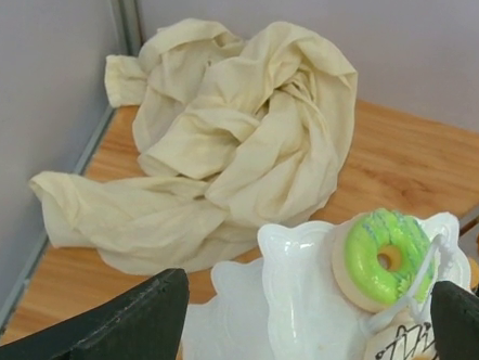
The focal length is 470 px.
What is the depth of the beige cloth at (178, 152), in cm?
56.1
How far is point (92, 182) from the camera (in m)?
0.561
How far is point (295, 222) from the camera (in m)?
0.557
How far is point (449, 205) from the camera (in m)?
0.683
